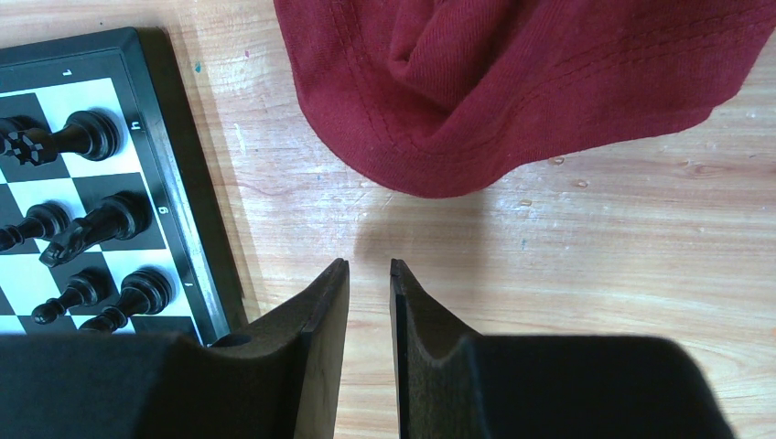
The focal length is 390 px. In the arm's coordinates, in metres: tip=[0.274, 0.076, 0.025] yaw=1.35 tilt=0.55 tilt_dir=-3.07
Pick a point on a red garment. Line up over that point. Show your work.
Red garment: at (512, 91)
Where the gripper would land: (374, 257)
Offset right in the picture: about 0.041 m
Offset up in the picture: about 0.065 m
Picture right, in the arm's axes = (cos(yaw), sin(yaw)) = (cos(1.35), sin(1.35)) = (0.219, 0.976)
Picture up, in the arm's axes = (-sin(yaw), cos(yaw)) = (-0.976, 0.219)
Move = offset right * picture right + offset up * picture up = 0.041 * (0.219, 0.976) + 0.065 * (-0.976, 0.219) = (-0.054, 0.054) m
New position = tip + move = (0.274, 0.076) + (-0.054, 0.054) = (0.220, 0.130) m
Distance to move = sqrt((-0.054)^2 + 0.054^2) = 0.076 m
Already lined up (within 0.02 m)? 0.076 >= 0.02, so no
